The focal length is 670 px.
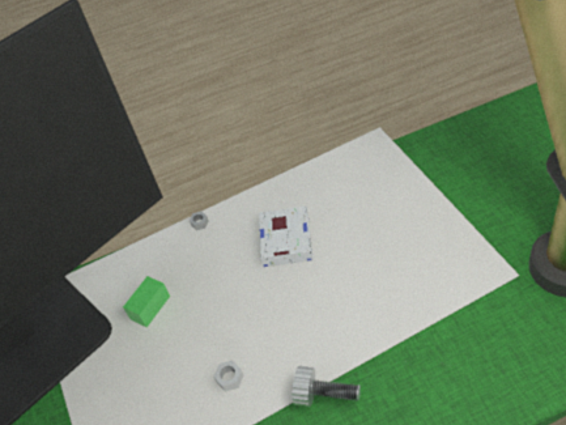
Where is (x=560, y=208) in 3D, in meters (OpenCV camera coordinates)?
(0.341, -0.005, 0.816)

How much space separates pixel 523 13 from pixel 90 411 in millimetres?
712

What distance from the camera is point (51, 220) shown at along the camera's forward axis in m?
0.886

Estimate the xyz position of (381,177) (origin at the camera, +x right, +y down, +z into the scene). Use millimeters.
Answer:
(159, -57, 1078)

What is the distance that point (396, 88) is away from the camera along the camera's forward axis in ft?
7.859

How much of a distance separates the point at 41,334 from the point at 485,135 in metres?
0.758

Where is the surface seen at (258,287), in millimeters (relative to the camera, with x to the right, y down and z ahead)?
(-36, 108, 981)

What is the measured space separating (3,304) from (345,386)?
18.07 inches

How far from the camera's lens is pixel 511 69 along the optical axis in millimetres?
2367

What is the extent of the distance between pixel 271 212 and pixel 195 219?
0.128m

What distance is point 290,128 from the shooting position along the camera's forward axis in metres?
2.343

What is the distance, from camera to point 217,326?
0.950 meters

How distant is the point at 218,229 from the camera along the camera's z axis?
106.0 centimetres

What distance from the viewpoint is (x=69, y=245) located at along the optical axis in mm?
930

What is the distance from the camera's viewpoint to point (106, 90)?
0.846 metres

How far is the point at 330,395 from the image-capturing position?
834mm
